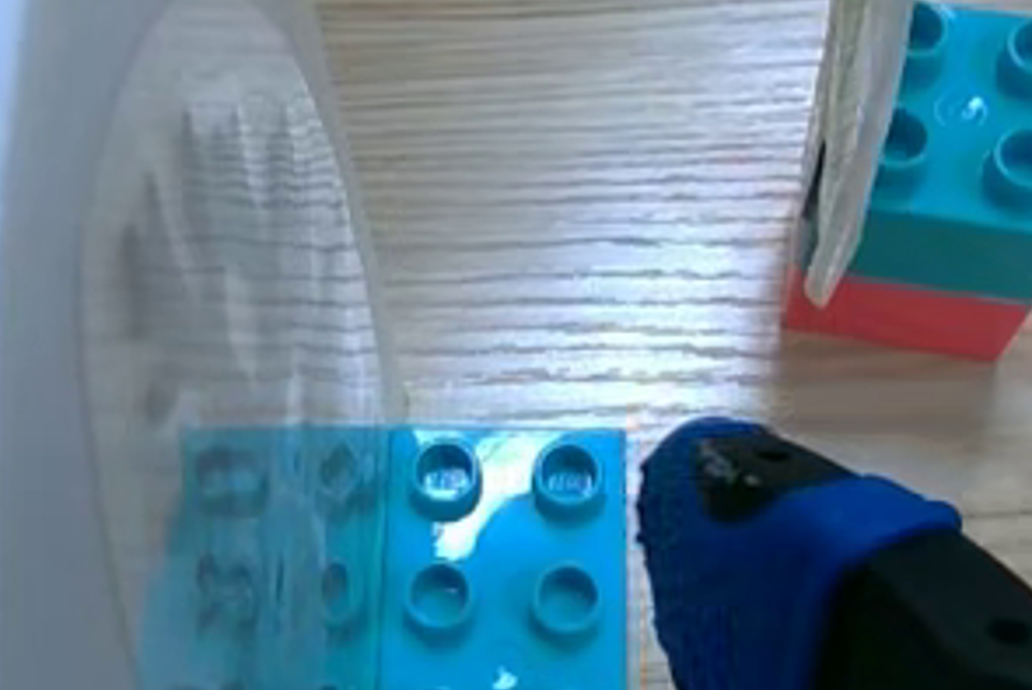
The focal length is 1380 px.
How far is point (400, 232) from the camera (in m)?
0.223
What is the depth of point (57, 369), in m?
0.068
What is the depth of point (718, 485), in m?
0.119
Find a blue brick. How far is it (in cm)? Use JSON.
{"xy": [981, 173], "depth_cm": 17.1}
